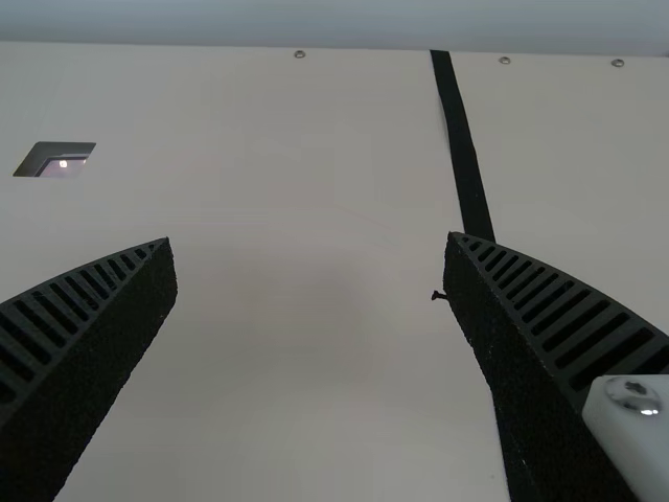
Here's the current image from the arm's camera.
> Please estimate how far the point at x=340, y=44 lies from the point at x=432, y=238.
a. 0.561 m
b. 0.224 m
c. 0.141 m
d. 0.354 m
d
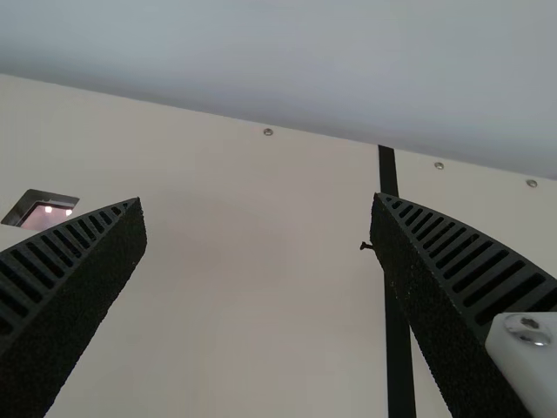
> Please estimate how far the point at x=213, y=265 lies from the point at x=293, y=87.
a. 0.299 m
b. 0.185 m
a
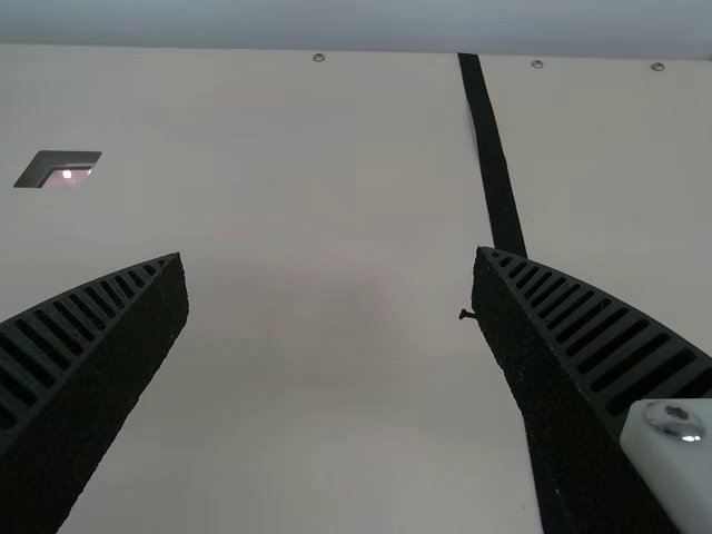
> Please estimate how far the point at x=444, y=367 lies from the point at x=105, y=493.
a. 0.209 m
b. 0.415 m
a
